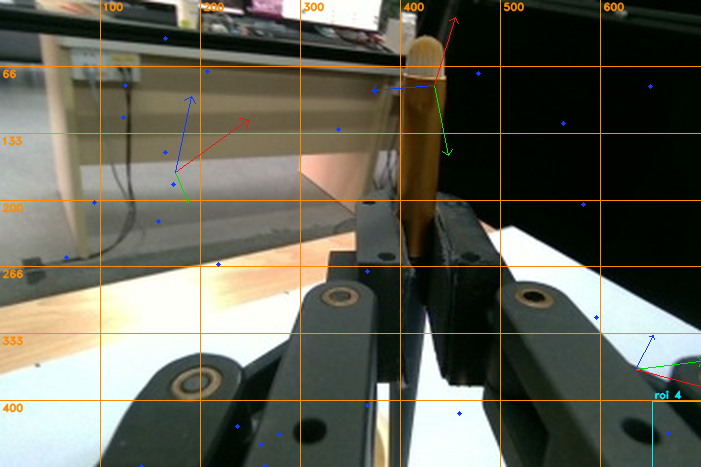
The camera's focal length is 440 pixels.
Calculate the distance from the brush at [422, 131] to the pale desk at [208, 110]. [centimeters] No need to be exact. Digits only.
155

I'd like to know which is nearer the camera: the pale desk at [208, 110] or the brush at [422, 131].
brush

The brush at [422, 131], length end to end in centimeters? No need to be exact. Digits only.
5

